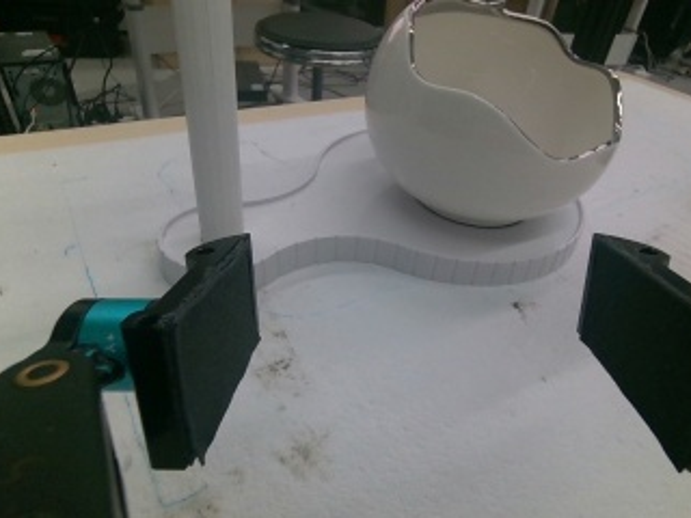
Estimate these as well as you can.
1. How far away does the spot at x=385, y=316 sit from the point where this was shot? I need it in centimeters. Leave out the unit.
21.3
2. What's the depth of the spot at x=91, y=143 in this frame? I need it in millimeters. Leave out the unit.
322
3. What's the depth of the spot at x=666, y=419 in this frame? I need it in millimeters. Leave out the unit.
75
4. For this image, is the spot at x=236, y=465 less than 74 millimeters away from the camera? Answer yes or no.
No.
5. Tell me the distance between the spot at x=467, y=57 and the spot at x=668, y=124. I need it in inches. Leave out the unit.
12.6
